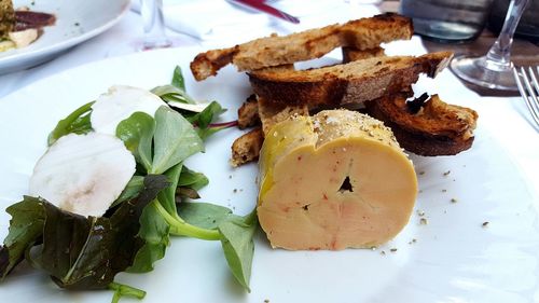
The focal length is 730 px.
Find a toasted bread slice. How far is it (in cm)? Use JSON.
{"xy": [303, 45], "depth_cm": 37.3}
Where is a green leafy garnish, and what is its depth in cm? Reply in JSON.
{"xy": [239, 245], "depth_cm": 27.0}
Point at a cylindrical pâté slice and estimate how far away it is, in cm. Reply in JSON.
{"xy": [333, 182], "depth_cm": 28.4}
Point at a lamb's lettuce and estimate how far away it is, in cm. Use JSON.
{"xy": [72, 123], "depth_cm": 33.5}
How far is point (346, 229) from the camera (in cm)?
29.1
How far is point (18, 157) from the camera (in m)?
0.32
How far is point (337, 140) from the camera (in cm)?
27.5
